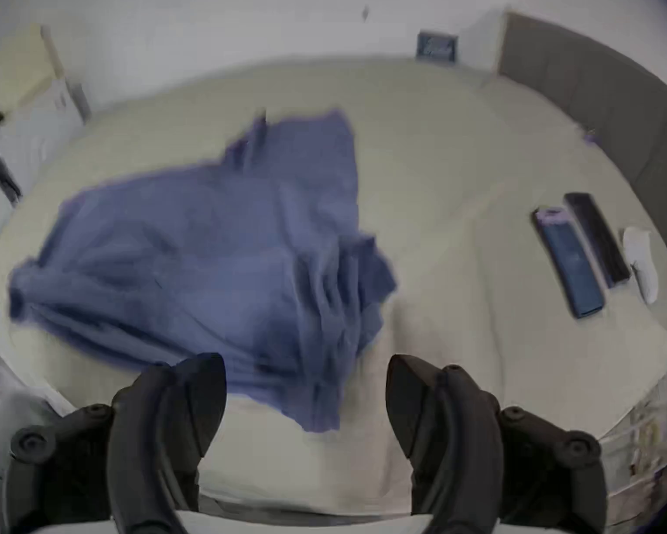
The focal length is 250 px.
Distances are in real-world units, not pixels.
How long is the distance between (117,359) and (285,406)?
7.38 inches

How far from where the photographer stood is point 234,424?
162 mm

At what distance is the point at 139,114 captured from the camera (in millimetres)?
562

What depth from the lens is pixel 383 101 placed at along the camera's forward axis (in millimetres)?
408

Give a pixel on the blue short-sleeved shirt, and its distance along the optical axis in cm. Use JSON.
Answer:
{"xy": [207, 255], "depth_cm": 24.1}

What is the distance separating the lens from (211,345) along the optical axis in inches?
7.57

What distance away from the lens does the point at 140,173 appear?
1.065 feet

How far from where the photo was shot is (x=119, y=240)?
252 millimetres

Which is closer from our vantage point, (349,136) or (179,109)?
(349,136)

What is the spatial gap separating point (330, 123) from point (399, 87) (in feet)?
0.882

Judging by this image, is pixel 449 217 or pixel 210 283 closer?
pixel 210 283

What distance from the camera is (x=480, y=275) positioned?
22.1cm

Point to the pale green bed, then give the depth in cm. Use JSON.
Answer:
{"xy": [456, 166], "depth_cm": 29.5}

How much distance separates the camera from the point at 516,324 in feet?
0.633

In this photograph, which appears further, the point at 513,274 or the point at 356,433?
the point at 513,274

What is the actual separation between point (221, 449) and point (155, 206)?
12.40 inches

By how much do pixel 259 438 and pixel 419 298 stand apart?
0.575 feet

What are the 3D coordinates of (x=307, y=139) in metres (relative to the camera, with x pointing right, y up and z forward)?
(-0.035, 0.187, 0.331)

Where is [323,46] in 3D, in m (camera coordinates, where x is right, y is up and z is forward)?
(-0.018, 0.884, 0.738)
